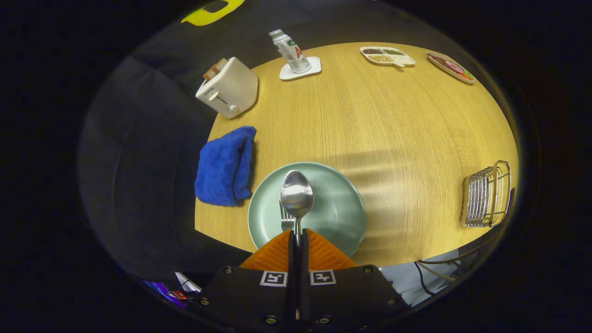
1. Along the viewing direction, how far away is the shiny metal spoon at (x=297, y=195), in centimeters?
About 15.0cm.
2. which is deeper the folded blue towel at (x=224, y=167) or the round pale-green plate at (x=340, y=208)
The folded blue towel is further away.
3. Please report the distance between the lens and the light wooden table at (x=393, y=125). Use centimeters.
It's 23.5cm away.
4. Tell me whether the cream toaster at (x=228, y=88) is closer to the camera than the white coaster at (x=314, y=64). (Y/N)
Y.
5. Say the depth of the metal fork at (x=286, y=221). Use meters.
The metal fork at (x=286, y=221) sits about 0.249m away.
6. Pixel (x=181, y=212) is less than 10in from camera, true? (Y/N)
N.
